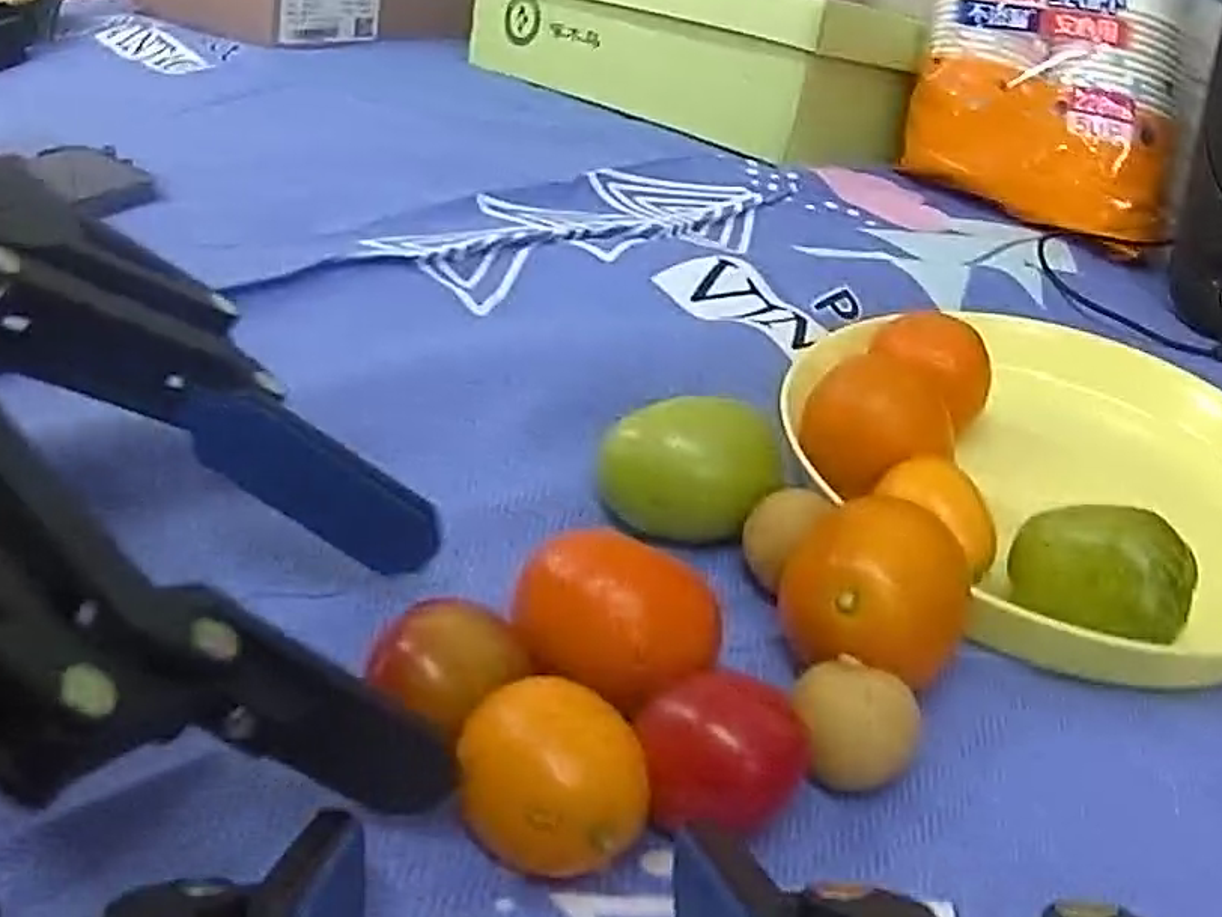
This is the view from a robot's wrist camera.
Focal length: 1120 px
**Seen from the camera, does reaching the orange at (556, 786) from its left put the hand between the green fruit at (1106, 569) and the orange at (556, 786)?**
no

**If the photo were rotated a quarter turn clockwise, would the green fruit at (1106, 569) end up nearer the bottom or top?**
bottom

